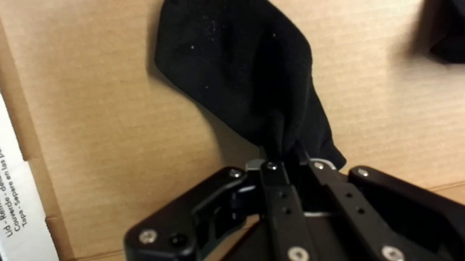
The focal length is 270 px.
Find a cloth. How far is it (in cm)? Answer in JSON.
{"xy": [233, 54], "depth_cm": 17.7}
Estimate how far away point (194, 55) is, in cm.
17.7
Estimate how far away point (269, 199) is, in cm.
9.5
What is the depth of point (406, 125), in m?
0.21
